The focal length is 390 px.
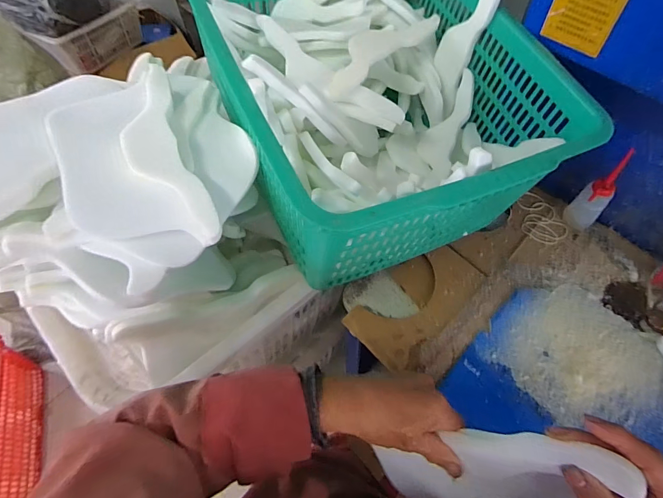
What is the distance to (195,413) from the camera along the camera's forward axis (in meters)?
0.332

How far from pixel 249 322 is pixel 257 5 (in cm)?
55.1

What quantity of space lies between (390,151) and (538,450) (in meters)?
0.436

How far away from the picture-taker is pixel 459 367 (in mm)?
585

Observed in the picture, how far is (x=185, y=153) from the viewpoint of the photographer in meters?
0.481

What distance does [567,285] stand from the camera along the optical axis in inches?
25.53

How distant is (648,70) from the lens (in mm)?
433

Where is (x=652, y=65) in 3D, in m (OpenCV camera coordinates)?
(0.375, -0.214, 0.429)

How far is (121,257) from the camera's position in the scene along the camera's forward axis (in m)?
0.425

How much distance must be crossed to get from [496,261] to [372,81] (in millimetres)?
394

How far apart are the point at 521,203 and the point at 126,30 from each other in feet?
5.438

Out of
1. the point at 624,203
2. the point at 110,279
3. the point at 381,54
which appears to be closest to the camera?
the point at 110,279

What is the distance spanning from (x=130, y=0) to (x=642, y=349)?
6.423 ft

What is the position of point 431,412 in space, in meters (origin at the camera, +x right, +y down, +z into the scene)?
(0.091, 0.146, 0.347)

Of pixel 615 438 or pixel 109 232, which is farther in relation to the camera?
pixel 109 232

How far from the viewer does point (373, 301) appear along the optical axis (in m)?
0.659

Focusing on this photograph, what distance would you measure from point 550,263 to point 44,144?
753 mm

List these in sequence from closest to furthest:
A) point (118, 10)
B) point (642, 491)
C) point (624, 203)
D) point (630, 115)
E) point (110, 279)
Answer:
point (642, 491), point (110, 279), point (630, 115), point (624, 203), point (118, 10)

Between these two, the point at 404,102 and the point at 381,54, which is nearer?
the point at 381,54

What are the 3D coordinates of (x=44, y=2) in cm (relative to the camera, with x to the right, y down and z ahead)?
(-92.0, -79.6, 127.1)

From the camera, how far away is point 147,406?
0.333m

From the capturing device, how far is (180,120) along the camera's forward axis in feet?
1.613

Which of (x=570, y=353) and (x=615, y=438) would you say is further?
(x=570, y=353)
